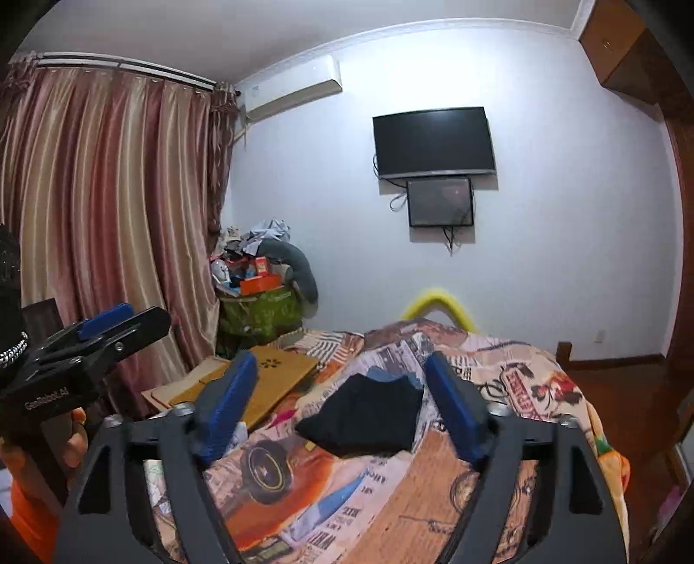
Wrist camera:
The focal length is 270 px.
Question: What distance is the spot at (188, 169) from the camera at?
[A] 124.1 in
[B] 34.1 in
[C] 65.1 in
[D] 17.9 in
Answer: C

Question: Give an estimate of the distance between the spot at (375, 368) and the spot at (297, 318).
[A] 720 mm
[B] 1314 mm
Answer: B

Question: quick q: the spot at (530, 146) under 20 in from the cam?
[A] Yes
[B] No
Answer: B

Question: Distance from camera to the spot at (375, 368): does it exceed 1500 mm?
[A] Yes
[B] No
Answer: B

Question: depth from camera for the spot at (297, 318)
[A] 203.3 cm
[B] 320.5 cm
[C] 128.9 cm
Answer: A

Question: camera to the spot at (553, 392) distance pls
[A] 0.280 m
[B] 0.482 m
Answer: B

